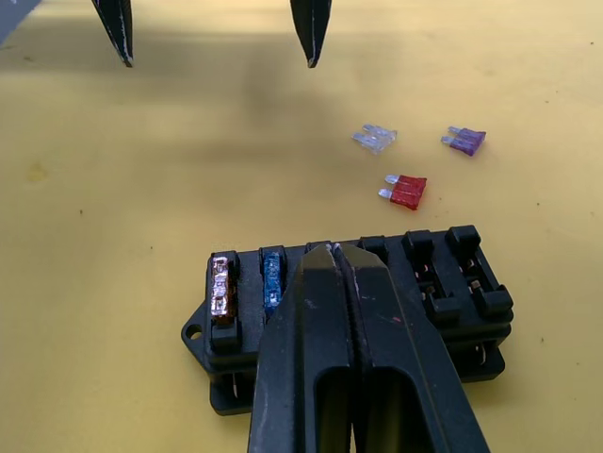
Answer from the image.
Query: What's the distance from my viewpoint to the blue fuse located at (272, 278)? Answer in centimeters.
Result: About 12.0 centimeters.
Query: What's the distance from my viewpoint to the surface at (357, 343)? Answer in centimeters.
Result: About 6.2 centimeters.
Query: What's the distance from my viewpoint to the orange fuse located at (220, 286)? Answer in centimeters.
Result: About 11.7 centimeters.
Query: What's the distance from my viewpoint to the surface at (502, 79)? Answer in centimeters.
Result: About 24.3 centimeters.
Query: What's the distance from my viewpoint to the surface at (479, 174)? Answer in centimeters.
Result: About 18.8 centimeters.
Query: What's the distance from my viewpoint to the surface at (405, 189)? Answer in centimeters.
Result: About 17.9 centimeters.
